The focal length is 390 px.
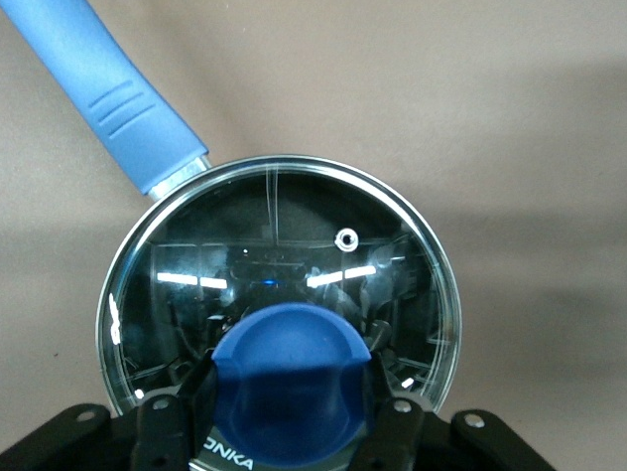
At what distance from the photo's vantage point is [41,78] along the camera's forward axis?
0.800 feet

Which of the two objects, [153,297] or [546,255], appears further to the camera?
[546,255]

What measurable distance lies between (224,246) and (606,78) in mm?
297

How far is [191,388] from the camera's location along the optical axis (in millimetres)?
127

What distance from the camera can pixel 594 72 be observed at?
27.4 centimetres

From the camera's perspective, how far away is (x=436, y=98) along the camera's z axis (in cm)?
26.6

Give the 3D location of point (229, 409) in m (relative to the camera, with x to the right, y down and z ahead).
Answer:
(-0.030, 0.062, 0.135)

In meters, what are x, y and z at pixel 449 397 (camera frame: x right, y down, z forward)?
(0.103, 0.123, 0.287)

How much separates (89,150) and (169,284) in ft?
0.450

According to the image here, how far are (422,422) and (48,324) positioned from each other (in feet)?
0.846

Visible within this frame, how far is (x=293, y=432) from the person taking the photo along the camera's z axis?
0.455 feet

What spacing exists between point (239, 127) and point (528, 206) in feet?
0.701

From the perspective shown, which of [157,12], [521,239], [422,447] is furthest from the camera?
[521,239]

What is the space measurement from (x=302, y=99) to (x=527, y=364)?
0.846 ft

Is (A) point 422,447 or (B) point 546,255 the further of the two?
(B) point 546,255

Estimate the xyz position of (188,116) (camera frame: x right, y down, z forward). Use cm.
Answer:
(-8.2, -7.8, 25.3)

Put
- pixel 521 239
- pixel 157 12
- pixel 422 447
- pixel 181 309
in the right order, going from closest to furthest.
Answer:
pixel 422 447, pixel 181 309, pixel 157 12, pixel 521 239

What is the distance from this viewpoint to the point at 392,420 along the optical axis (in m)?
0.106

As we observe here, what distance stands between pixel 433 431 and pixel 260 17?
0.254 m

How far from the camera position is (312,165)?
16.9 centimetres

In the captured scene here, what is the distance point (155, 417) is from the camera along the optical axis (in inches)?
4.19

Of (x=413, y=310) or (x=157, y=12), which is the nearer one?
(x=413, y=310)

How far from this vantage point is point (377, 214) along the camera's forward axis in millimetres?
172
